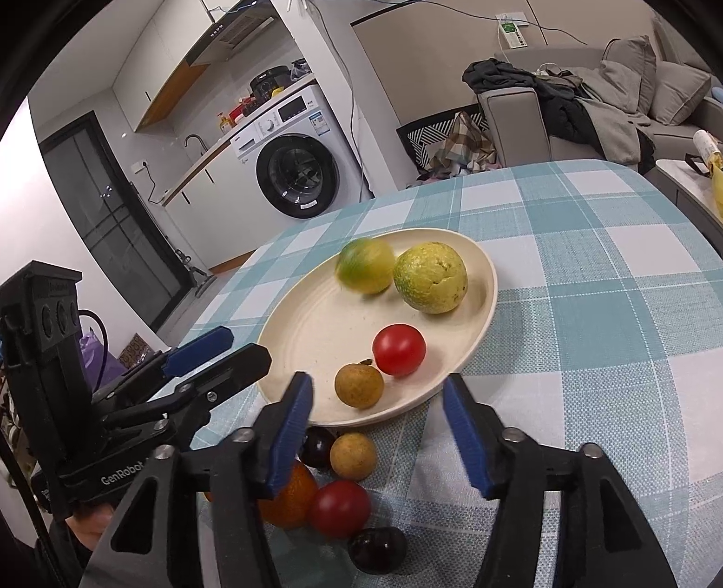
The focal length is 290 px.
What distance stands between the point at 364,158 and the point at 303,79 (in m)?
0.580

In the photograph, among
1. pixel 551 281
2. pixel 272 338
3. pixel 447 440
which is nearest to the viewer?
pixel 447 440

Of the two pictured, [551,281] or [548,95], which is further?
[548,95]

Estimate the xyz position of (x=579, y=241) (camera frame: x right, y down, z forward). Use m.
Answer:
(0.201, -0.052, 0.206)

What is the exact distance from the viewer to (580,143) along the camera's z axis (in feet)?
2.337

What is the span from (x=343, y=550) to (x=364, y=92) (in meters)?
1.728

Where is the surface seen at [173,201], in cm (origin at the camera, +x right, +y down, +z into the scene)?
(-171.3, -85.8, 207.1)

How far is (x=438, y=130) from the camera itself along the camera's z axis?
1.587 metres

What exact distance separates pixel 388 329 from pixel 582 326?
0.447ft

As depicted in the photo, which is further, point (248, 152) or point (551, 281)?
point (248, 152)

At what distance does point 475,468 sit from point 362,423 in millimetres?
92

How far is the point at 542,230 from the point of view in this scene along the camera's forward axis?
241 millimetres

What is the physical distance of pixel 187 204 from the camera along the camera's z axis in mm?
2044

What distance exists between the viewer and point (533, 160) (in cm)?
89.1

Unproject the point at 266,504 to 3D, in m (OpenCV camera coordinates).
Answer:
(-0.056, 0.117, 0.122)

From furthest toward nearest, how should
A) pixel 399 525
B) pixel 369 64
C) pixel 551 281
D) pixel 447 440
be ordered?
pixel 369 64 → pixel 551 281 → pixel 447 440 → pixel 399 525

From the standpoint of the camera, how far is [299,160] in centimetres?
156.7

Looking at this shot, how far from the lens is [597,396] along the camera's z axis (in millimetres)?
113

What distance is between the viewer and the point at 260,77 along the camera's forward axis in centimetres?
137.4

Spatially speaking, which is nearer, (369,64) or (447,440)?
(447,440)

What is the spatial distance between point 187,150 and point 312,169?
6.012ft

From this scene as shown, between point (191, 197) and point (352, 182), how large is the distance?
1462 millimetres

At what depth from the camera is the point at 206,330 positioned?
1.392 ft
